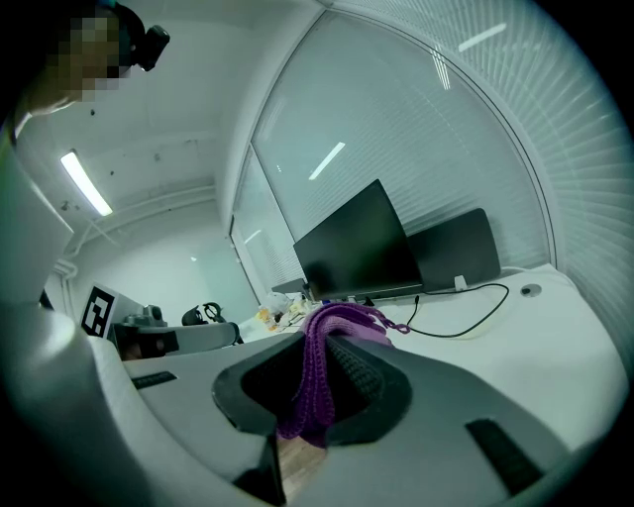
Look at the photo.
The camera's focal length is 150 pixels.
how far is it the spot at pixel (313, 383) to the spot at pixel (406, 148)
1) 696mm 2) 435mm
1
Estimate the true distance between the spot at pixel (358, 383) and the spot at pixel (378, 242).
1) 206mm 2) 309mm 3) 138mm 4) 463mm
4
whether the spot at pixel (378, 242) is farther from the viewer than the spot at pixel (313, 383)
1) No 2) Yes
2
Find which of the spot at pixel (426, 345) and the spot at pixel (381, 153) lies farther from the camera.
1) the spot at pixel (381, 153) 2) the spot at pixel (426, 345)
1
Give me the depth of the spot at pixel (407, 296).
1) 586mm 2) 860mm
1
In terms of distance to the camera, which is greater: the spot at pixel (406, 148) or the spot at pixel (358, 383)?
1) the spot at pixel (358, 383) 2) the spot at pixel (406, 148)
2
